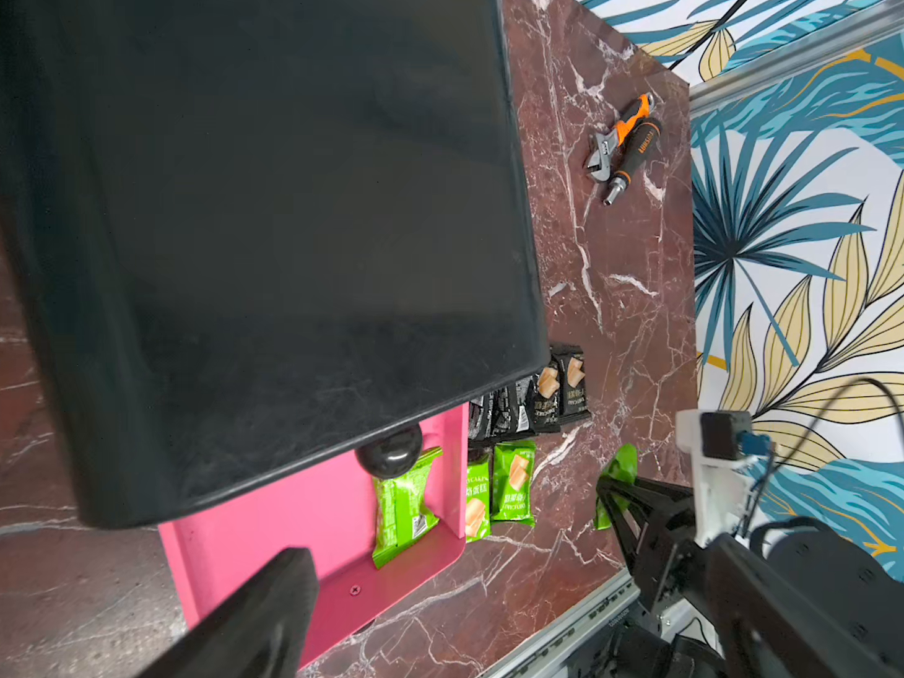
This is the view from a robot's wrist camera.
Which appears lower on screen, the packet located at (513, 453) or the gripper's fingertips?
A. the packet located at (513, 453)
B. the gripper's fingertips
B
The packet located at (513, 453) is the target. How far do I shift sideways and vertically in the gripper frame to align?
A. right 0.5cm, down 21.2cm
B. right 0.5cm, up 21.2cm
A
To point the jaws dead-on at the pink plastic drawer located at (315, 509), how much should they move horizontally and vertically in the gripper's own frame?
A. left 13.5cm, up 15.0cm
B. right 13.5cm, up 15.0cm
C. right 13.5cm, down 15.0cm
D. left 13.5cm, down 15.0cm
D
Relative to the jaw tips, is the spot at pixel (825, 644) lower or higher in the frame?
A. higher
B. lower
B
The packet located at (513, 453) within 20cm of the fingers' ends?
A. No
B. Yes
A
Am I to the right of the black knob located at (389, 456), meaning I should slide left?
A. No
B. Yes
B
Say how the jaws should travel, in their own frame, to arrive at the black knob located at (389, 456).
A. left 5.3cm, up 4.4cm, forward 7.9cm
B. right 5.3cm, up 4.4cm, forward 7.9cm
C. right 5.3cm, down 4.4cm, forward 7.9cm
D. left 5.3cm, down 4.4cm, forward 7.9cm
D
